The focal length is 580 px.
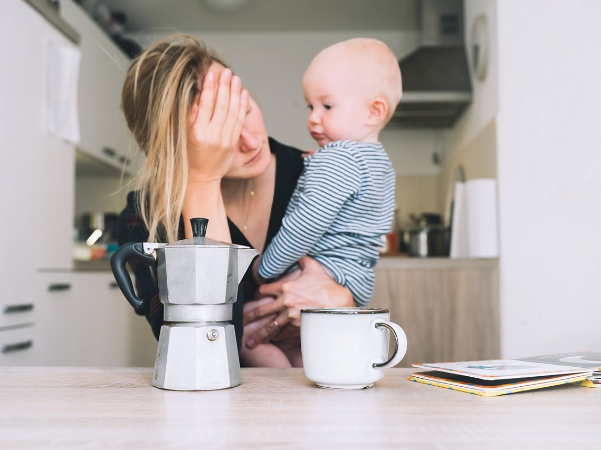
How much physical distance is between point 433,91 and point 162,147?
6.03 ft

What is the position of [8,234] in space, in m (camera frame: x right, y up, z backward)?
(-0.92, -0.03, -1.81)

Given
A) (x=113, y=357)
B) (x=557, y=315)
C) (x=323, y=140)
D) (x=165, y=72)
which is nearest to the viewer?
(x=165, y=72)

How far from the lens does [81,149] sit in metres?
2.53

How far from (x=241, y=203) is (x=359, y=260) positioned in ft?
0.97

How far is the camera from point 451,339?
2.07m

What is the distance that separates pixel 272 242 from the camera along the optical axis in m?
1.10

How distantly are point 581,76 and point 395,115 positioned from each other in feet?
4.61

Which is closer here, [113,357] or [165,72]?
[165,72]

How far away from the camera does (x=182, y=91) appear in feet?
3.31

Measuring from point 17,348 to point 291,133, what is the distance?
2.13m

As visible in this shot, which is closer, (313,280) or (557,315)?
(313,280)

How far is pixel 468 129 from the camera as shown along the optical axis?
2.52m

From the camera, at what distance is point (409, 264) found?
6.92 feet

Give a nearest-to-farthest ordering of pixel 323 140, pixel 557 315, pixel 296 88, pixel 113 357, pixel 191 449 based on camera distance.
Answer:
pixel 191 449 → pixel 323 140 → pixel 557 315 → pixel 113 357 → pixel 296 88

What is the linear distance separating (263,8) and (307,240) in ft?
8.21

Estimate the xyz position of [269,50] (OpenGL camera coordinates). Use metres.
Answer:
(-0.19, 1.09, -3.61)

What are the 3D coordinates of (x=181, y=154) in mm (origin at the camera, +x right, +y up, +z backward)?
(-204, 120, -984)

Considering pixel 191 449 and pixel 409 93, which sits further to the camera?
pixel 409 93

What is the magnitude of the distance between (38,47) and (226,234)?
146cm

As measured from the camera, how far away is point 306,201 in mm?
1058

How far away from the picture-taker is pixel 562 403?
0.58 m

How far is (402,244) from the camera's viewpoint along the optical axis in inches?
126
